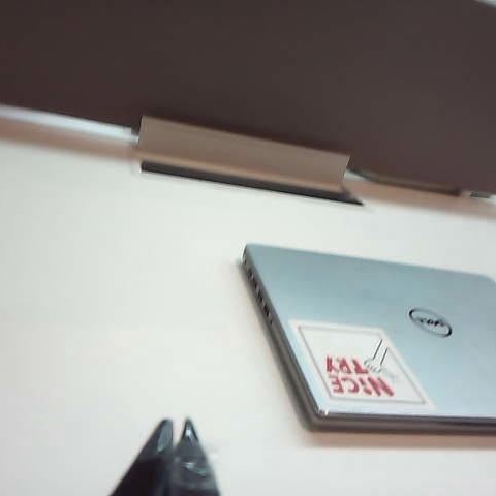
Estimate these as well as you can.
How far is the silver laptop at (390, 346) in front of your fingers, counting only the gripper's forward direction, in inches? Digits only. 9.5
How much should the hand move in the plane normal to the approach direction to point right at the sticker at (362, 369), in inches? right 4.4 and down 6.8
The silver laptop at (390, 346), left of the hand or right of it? right
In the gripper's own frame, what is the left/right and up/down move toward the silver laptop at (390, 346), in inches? right 5.8 and down 7.2
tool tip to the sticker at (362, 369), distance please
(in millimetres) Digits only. 291
